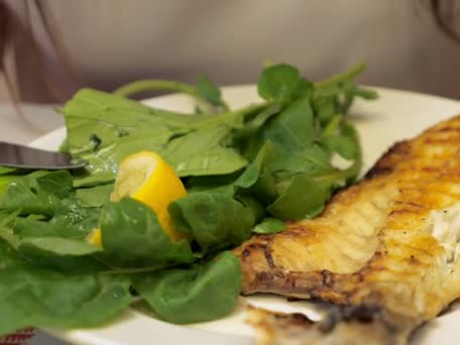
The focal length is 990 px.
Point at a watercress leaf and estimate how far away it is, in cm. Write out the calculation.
Pixel: (147, 130)
Endpoints: (67, 128), (230, 142)
Size in the image = √((230 − 67)² + (142 − 128)²) = 164 px
Actual size ≈ 7.6 cm
Depth = focal length × actual size / size in the image = 990 × 7.6 / 164 = 45.9 cm
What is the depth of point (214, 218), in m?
0.384
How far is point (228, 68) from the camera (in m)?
0.631
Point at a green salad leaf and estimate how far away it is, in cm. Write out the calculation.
Pixel: (193, 290)
Endpoints: (143, 298), (241, 282)
Size in the image = √((241 − 143)² + (298 − 282)²) = 99 px
Actual size ≈ 3.5 cm
Depth = focal length × actual size / size in the image = 990 × 3.5 / 99 = 35.0 cm
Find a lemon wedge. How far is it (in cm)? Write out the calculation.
Pixel: (147, 190)
Endpoints: (145, 151), (173, 240)
Size in the image = √((173 − 145)² + (240 − 151)²) = 93 px
Actual size ≈ 3.7 cm
Depth = focal length × actual size / size in the image = 990 × 3.7 / 93 = 39.4 cm
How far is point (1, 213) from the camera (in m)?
0.395
